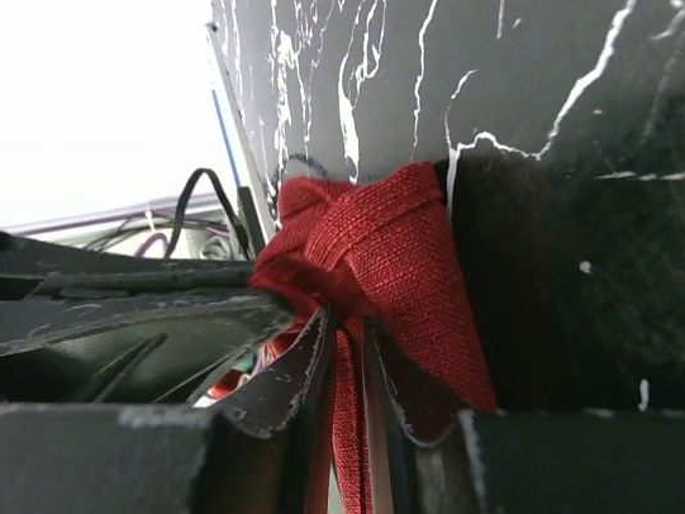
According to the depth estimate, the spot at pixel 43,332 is 122mm from the camera.
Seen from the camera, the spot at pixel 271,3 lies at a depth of 231mm.
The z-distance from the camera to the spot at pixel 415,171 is 108mm.
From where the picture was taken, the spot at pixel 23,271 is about 134mm away.
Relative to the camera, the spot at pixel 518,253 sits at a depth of 89mm.
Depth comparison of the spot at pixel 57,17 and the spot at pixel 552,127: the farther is the spot at pixel 57,17.
